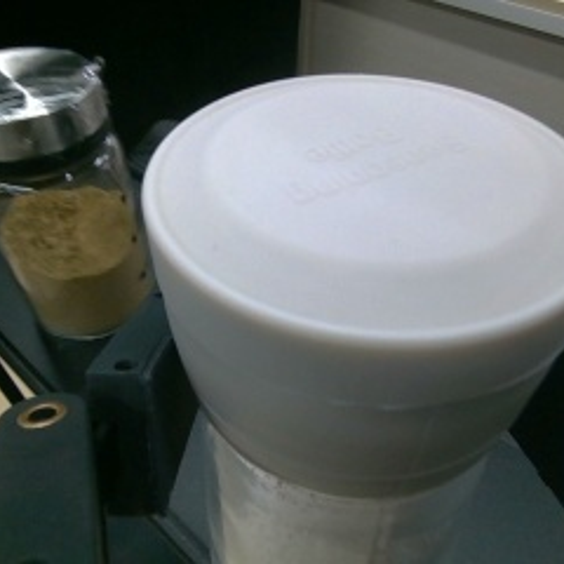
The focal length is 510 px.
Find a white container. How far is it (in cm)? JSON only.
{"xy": [384, 224], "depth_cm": 6.0}
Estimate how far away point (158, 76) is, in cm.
166.6
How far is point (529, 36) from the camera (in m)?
1.543
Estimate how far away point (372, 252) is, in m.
0.057
